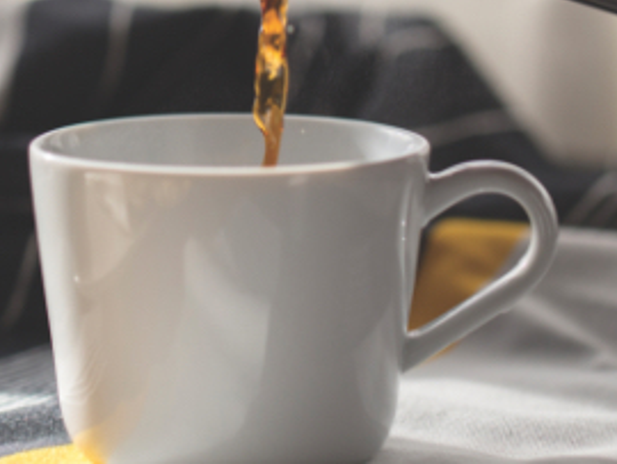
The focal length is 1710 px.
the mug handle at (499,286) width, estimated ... 2.9 cm.
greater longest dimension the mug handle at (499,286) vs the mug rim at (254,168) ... The mug rim.
